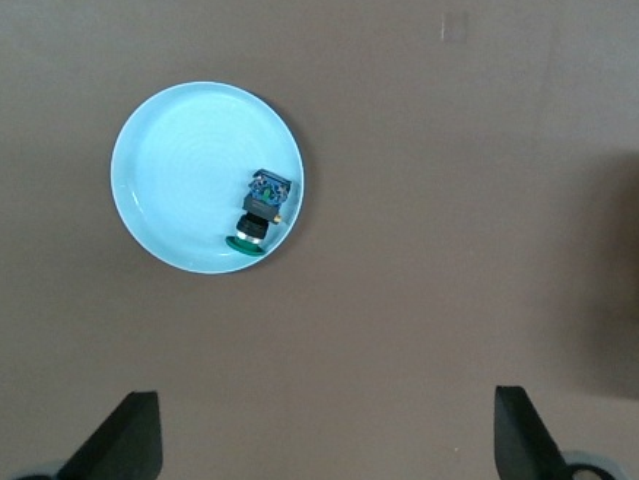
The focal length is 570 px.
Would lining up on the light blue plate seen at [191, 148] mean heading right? no
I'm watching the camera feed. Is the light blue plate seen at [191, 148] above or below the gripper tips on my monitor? above
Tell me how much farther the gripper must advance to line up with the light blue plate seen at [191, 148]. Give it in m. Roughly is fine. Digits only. 0.39
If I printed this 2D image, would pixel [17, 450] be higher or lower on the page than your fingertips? lower
